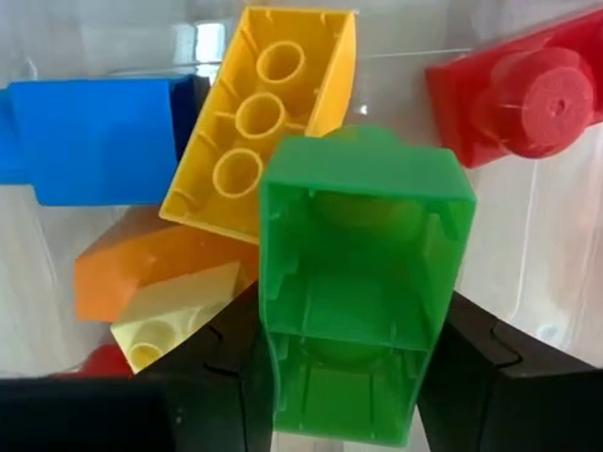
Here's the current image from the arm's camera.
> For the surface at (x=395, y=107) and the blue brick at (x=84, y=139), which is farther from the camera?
the surface at (x=395, y=107)
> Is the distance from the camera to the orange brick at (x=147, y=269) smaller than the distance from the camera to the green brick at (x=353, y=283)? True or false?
false
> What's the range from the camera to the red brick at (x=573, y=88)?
about 9.4 cm
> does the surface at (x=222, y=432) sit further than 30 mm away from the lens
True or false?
true
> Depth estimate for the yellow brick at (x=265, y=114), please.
about 10.0 cm
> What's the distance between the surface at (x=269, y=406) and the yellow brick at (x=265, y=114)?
about 6.6 cm
